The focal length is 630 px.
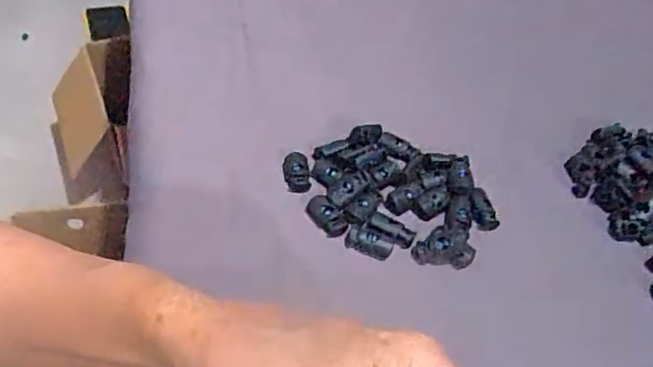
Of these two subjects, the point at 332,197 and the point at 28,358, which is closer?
the point at 28,358

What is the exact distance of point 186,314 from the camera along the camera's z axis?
21.0 centimetres

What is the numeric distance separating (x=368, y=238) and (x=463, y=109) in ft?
2.391

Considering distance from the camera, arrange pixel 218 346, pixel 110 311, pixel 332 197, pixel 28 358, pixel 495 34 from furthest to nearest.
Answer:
pixel 495 34 > pixel 332 197 > pixel 28 358 > pixel 110 311 > pixel 218 346

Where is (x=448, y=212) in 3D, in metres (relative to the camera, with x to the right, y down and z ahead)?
(0.075, 0.018, 0.388)

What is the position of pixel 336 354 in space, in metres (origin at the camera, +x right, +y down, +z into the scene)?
(0.003, 0.054, 0.198)

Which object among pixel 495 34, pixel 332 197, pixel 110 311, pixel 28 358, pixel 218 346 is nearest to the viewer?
pixel 218 346

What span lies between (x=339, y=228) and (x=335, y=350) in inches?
6.92

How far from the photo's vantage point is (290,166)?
0.402 meters

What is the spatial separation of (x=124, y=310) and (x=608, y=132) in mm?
365

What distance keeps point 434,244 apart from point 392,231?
0.083 ft

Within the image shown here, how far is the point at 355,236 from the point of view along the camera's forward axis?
36.6 cm

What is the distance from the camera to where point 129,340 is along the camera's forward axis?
218 millimetres

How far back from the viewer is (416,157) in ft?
1.384

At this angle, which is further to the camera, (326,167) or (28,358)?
(326,167)

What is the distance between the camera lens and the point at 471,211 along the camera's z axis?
38.8 centimetres

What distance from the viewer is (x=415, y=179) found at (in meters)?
0.407

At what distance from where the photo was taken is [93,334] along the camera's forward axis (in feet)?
0.745

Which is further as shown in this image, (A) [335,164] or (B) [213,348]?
(A) [335,164]

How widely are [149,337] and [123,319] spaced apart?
14 mm

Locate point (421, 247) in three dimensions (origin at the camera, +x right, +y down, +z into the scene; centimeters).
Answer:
(5.5, 3.7, 36.6)

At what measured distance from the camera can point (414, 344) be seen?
208 millimetres

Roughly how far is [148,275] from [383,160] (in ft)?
0.709
